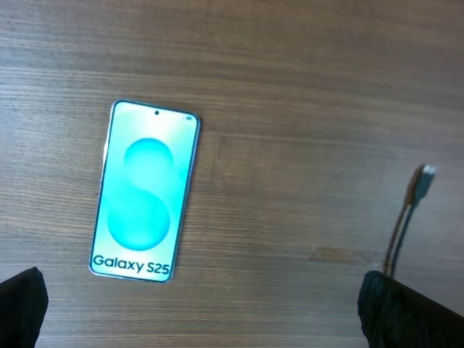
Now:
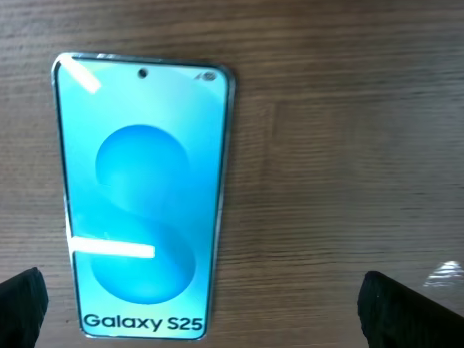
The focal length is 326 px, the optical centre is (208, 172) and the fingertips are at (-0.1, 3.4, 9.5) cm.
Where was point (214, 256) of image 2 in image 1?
[181, 221]
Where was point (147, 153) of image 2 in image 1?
[153, 154]
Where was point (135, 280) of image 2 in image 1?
[132, 232]
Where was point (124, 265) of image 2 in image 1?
[127, 222]
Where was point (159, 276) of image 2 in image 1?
[147, 231]
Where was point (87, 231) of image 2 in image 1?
[111, 197]
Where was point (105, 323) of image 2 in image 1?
[107, 263]
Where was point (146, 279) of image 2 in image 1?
[139, 233]
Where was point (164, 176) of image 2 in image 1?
[160, 168]
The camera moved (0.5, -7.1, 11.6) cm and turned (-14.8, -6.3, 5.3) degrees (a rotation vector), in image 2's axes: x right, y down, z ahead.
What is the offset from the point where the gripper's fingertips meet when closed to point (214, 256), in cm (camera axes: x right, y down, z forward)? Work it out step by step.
Match in image 1: (181, 221)
Lens distortion: small
With the camera's turn undone = (181, 221) rotated by (14.8, 6.3, -5.3) degrees = (218, 137)
Shift in y = 137 − 256 = -119 px
Pixels from centre = 137 − 172 = -35 px
Depth = (focal length × move down − pixels from centre × move ahead) / shift = (326 × (-7.1) − (-35) × 11.6) / (-119) = (-2314.6 − (-406)) / (-119) = -1908.6 / (-119) = 16.0 cm
Right of the camera = (x − centre x) × depth / focal length = (214 − 208) × 16.0 / 326 = 0.3 cm
Down from the camera = (y − centre y) × depth / focal length = (256 − 172) × 16.0 / 326 = 4.1 cm
From the fingertips = (right, down, depth) − fingertips = (0.3, 4.1, 16.0) − (-0.1, 3.4, 9.5) = (0.4, 0.7, 6.5) cm
Between the fingers? no
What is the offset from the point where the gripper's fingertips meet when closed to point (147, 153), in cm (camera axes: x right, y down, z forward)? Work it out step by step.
Match in image 1: (153, 154)
Lens distortion: small
With the camera's turn undone = (153, 154) rotated by (14.8, 6.3, -5.3) degrees = (182, 71)
Shift in y = 71 − 153 = -82 px
Pixels from centre = 71 − 172 = -101 px
Depth = (focal length × move down − pixels from centre × move ahead) / shift = (326 × (-7.1) − (-101) × 11.6) / (-82) = (-2314.6 − (-1171.6)) / (-82) = -1143 / (-82) = 13.9 cm
Right of the camera = (x − centre x) × depth / focal length = (147 − 208) × 13.9 / 326 = -2.6 cm
Down from the camera = (y − centre y) × depth / focal length = (153 − 172) × 13.9 / 326 = -0.8 cm
From the fingertips = (right, down, depth) − fingertips = (-2.6, -0.8, 13.9) − (-0.1, 3.4, 9.5) = (-2.5, -4.2, 4.4) cm
Between the fingers? no
